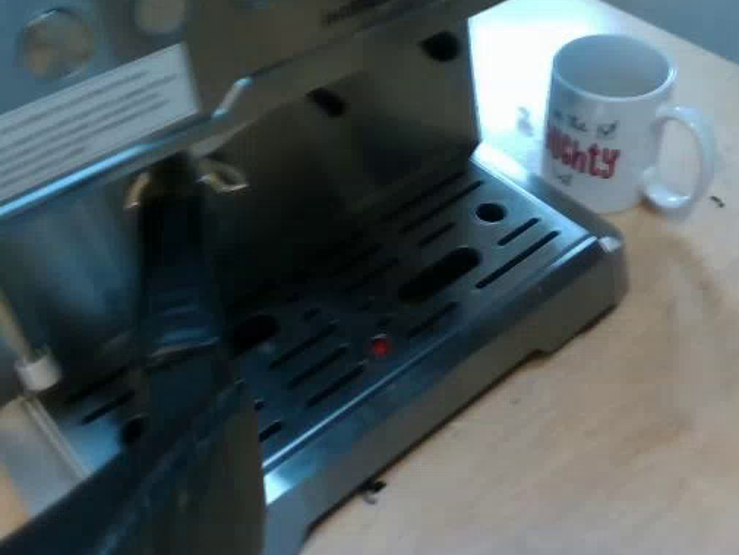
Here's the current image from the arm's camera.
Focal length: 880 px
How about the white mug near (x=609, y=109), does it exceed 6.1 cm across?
Yes.
